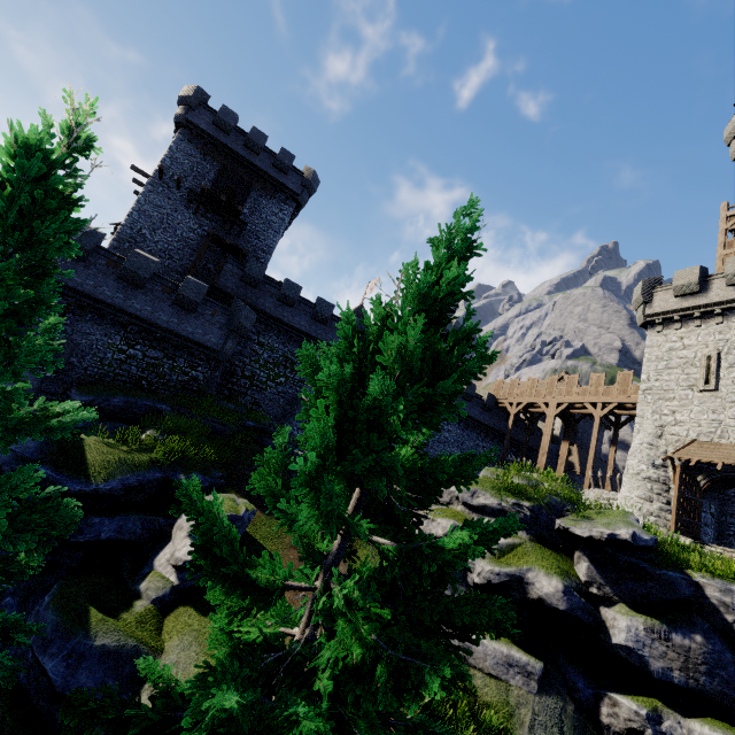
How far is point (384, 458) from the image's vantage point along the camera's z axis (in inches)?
156

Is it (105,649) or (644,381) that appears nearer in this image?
(105,649)

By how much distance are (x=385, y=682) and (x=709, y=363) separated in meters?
27.0

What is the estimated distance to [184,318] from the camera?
2242 cm

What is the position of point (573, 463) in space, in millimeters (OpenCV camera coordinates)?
(22157, 10307, 39500)

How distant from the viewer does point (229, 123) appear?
2883cm

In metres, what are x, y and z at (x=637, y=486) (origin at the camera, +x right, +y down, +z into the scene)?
(15.71, 6.90, 21.34)

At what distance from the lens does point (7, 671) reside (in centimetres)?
459

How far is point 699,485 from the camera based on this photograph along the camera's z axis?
19312 mm

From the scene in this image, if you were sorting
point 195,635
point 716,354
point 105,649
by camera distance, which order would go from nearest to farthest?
point 105,649 → point 195,635 → point 716,354

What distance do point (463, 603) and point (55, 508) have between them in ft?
20.5

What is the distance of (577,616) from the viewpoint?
465 inches

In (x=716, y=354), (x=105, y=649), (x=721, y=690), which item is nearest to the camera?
(x=105, y=649)

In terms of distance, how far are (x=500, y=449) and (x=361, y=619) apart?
38.7m

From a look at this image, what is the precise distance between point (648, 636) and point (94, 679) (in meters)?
15.0

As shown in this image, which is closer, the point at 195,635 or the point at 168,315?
the point at 195,635

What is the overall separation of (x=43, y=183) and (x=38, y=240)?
2.66ft

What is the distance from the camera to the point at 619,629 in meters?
11.4

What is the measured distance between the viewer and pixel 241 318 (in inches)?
925

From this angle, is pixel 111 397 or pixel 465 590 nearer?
pixel 465 590

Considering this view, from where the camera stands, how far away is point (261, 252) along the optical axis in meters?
30.2

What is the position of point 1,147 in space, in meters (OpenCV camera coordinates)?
(-4.94, -2.97, 4.96)

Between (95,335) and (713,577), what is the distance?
29.2 metres
